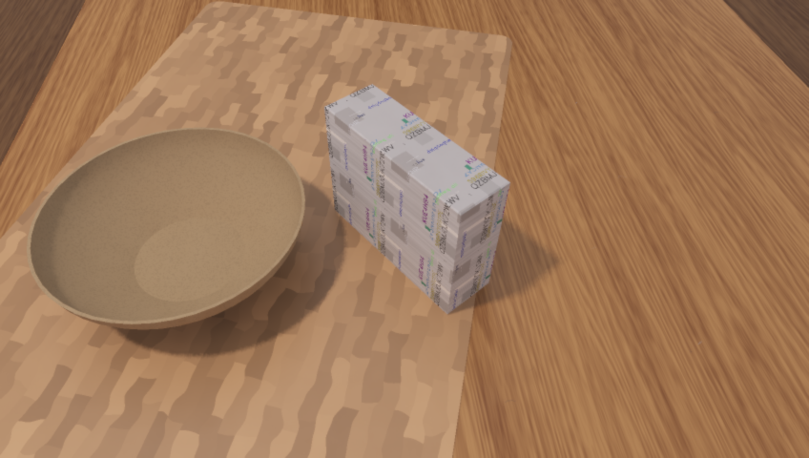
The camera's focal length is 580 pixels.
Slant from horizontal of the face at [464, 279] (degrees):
90
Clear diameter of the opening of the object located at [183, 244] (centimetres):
15.8
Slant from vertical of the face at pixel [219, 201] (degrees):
56
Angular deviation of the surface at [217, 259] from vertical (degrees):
90
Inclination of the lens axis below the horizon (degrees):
48
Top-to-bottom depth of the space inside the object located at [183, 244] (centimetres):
4.5
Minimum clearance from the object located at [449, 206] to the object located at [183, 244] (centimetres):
2.3
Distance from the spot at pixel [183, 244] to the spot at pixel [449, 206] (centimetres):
20.0
